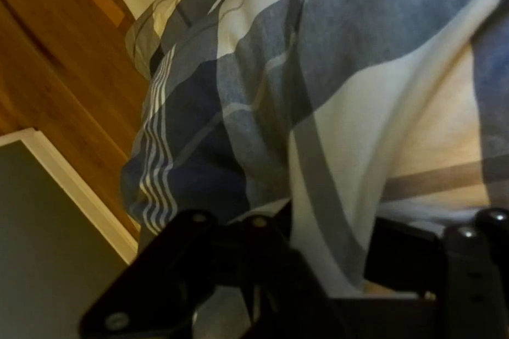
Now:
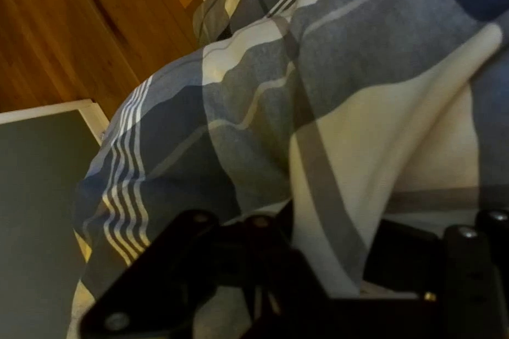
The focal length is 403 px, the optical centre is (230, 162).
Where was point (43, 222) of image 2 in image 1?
[0, 261]
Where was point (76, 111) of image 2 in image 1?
[19, 141]
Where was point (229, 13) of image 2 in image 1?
[158, 33]
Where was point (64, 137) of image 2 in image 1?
[9, 171]
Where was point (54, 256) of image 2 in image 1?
[16, 294]
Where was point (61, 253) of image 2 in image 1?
[23, 289]
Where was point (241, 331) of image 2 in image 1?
on the gripper
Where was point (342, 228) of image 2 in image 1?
on the gripper
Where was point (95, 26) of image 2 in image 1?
[27, 54]
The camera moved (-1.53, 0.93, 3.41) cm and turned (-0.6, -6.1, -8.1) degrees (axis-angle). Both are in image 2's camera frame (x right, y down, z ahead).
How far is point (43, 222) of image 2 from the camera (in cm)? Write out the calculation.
Match in image 1: (0, 261)
Lens distortion: small
Corrected for the turn = (0, 261) rotated by (0.6, 6.1, 8.1) degrees = (44, 223)
Shift in x = 44 - 43 = 1 px, too small to triangulate
Estimated depth ≈ 142.7 cm
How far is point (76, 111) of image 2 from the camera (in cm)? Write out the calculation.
Match in image 1: (19, 141)
Lens distortion: small
Corrected for the turn = (19, 141) rotated by (0.6, 6.1, 8.1) degrees = (76, 113)
Shift in y = 113 - 111 = 2 px, too small to triangulate
Estimated depth ≈ 181.4 cm
